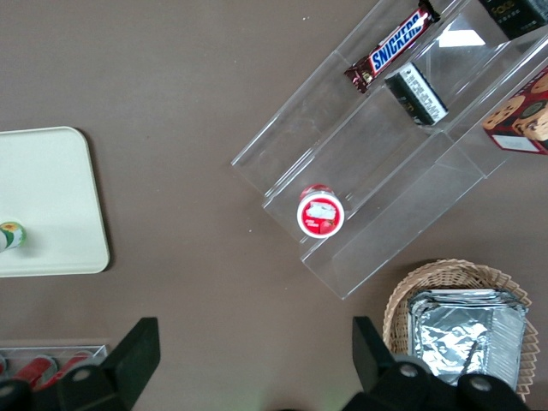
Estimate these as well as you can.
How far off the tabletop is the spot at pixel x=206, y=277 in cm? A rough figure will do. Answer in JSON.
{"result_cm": 0}
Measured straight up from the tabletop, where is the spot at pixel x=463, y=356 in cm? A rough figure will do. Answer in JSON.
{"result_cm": 5}
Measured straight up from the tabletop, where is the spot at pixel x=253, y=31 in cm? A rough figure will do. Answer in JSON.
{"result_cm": 0}
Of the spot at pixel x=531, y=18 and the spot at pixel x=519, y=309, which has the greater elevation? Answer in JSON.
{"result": "spot at pixel x=531, y=18"}
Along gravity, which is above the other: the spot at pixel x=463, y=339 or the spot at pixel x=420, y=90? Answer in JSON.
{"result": "spot at pixel x=420, y=90"}
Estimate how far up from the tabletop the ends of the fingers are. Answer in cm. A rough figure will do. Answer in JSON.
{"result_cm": 41}
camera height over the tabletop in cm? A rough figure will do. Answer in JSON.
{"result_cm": 55}
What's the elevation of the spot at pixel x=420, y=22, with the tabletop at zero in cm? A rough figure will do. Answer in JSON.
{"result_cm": 5}
